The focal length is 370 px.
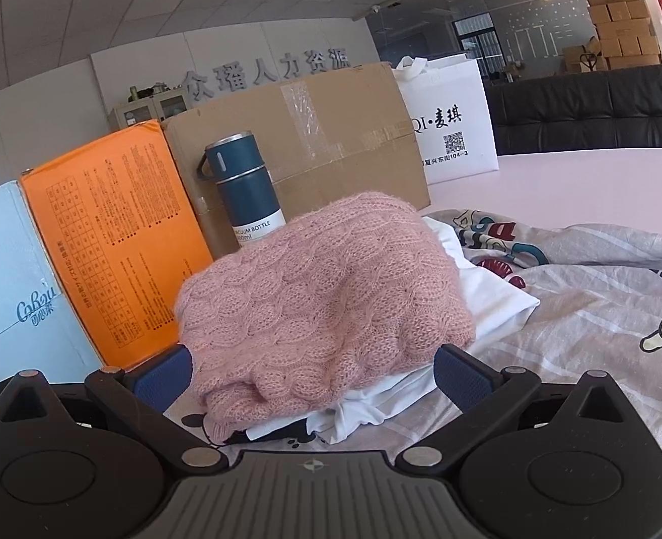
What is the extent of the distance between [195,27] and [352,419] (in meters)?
4.743

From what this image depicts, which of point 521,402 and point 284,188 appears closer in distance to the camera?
point 521,402

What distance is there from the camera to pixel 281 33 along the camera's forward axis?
4404 mm

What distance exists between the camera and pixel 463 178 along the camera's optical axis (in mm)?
789

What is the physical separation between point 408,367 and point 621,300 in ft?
0.600

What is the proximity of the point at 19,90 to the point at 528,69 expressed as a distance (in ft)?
24.450

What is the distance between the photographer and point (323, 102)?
542mm

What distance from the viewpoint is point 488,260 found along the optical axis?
0.337 meters

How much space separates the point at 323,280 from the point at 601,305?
201 mm

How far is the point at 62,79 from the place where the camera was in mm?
2798

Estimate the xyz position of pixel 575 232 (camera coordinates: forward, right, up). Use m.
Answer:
(0.284, 0.220, 0.031)

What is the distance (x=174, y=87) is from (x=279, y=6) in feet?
5.582

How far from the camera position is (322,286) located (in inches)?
10.07

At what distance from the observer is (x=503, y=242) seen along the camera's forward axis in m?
0.336

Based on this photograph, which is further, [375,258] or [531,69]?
[531,69]

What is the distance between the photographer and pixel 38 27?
1.848 metres

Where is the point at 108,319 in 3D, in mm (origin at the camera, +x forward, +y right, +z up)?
(415, -281, -66)

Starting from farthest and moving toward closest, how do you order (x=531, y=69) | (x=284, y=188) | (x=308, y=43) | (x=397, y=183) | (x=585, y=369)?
(x=531, y=69) > (x=308, y=43) > (x=397, y=183) > (x=284, y=188) > (x=585, y=369)

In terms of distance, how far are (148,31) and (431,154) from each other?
393.7 cm

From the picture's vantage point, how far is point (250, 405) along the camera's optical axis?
21.5 centimetres

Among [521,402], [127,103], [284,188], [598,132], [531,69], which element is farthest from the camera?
[531,69]

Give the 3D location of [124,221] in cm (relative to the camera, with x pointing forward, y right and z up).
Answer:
(41.3, -25.5, 5.8)

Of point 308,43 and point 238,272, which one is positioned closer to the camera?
point 238,272
